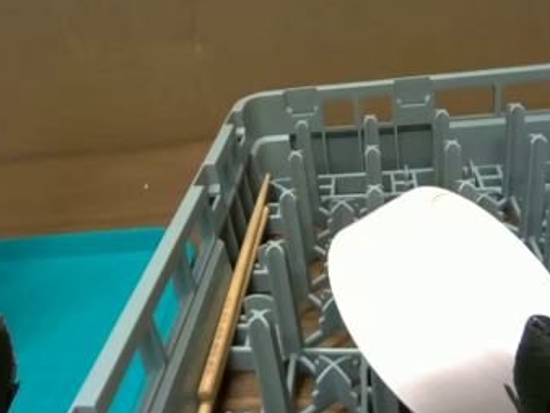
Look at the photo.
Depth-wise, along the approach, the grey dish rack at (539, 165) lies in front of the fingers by 10.1 inches.
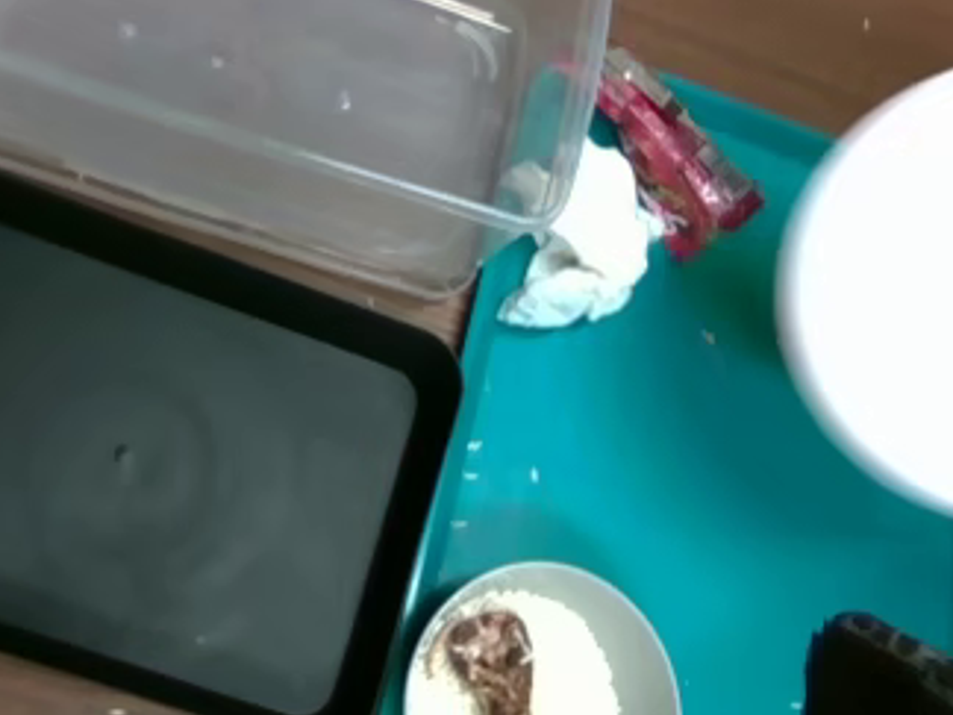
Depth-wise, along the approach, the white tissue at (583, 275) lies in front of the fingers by 14.3 inches.
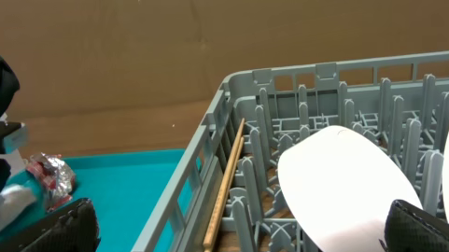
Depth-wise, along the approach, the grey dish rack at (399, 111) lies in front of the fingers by 9.7 inches.
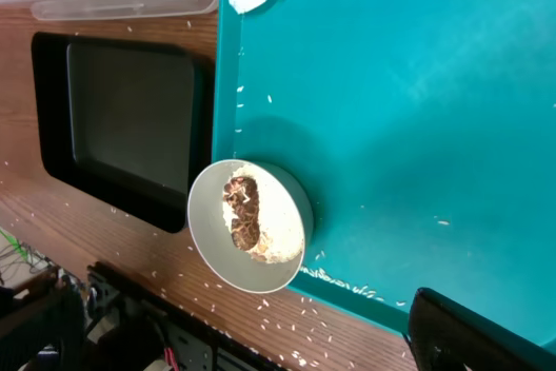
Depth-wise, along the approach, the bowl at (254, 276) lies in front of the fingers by 7.1 inches.
